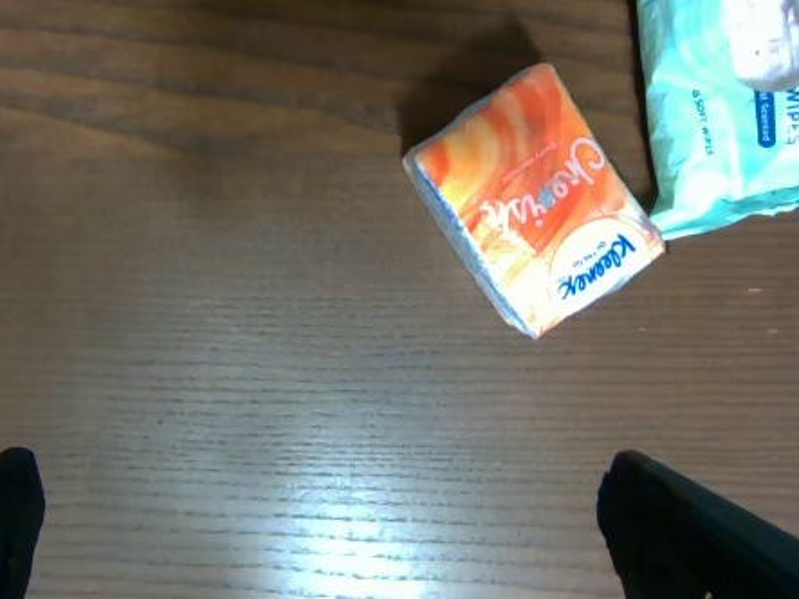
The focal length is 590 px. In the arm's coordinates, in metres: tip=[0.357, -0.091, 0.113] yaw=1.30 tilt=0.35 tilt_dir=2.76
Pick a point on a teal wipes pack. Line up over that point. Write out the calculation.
Teal wipes pack: at (758, 150)
Where the gripper would land: (304, 332)
Gap right in the image ≈ 0.140 m
Gap up in the image ≈ 0.065 m
Image right, in the arm's axes = (cos(yaw), sin(yaw)) = (cos(1.30), sin(1.30)) = (0.267, 0.964)
Image up, in the arm's axes = (-sin(yaw), cos(yaw)) = (-0.964, 0.267)
Move = gap right · image right + gap up · image up = 0.140 · (0.267, 0.964) + 0.065 · (-0.964, 0.267) = (-0.025, 0.152) m
Target = tip + move = (0.357, -0.091) + (-0.025, 0.152) = (0.332, 0.061) m
Length of the move = √((-0.025)² + 0.152²) = 0.154 m
Lined up to begin with (within 0.02 m)? 0.154 ≥ 0.02, so no
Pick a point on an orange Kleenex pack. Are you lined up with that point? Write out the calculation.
Orange Kleenex pack: at (554, 237)
Where the gripper would land: (304, 332)
Gap right in the image ≈ 0.077 m
Gap up in the image ≈ 0.037 m
Image right, in the arm's axes = (cos(yaw), sin(yaw)) = (cos(1.30), sin(1.30)) = (0.267, 0.964)
Image up, in the arm's axes = (-sin(yaw), cos(yaw)) = (-0.964, 0.267)
Move = gap right · image right + gap up · image up = 0.077 · (0.267, 0.964) + 0.037 · (-0.964, 0.267) = (-0.015, 0.084) m
Target = tip + move = (0.357, -0.091) + (-0.015, 0.084) = (0.342, -0.007) m
Length of the move = √((-0.015)² + 0.084²) = 0.085 m
Lined up (within 0.02 m)? 0.085 ≥ 0.02, so no
